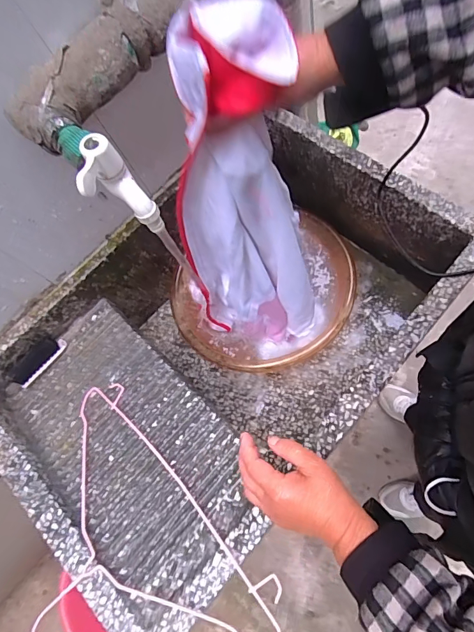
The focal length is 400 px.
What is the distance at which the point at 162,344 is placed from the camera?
0.79m

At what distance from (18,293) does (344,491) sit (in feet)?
1.66

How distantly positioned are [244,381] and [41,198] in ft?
1.38

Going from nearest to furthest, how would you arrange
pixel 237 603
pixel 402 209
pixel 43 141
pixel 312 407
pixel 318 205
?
pixel 43 141 → pixel 402 209 → pixel 312 407 → pixel 318 205 → pixel 237 603

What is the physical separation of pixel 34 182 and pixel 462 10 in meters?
0.48

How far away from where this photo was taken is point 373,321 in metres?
0.70

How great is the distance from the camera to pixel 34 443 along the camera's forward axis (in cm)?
58.7

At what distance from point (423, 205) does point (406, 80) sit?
0.907 ft

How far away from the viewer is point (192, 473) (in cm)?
49.2

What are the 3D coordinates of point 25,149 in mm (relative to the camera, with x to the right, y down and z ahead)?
(-238, -190, 478)

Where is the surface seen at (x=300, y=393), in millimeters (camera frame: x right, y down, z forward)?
(115, 136, 691)

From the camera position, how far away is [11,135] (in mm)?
459

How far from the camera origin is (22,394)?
2.105 feet

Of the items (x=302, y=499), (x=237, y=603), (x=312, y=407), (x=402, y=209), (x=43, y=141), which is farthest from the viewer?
(x=237, y=603)

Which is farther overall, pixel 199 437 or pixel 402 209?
pixel 402 209

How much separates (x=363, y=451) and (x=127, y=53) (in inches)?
44.77

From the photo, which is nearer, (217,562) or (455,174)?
(217,562)

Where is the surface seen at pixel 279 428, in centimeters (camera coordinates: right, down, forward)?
(7.6, 19.2, 67.7)

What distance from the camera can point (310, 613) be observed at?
1082 mm

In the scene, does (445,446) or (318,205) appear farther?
(318,205)

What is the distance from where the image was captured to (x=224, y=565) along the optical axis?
1.436ft

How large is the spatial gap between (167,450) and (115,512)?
0.301 ft

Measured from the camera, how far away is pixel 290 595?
1.10m
